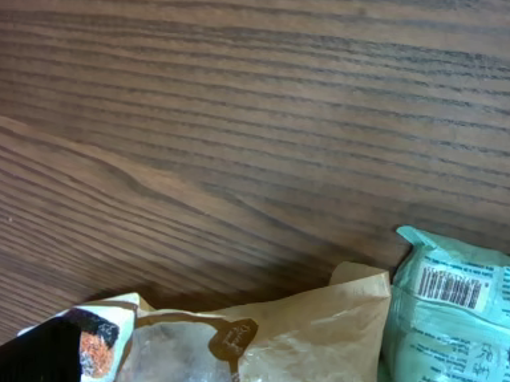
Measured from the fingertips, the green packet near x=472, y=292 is 4 inches away.
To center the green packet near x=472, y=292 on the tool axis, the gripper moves 3 inches right and 2 inches down.
